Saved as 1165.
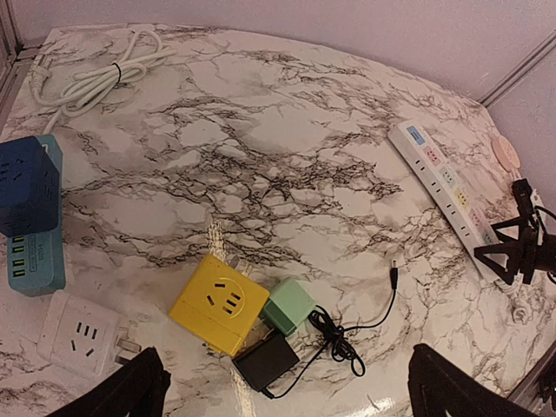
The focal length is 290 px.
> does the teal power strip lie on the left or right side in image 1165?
left
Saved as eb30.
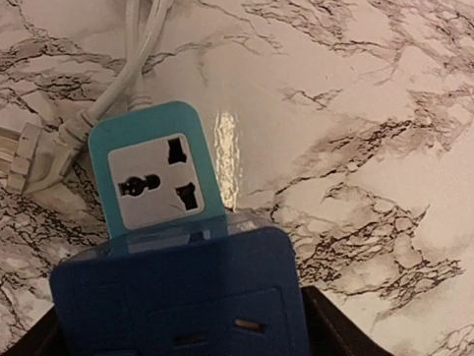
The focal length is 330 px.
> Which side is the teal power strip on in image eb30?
left
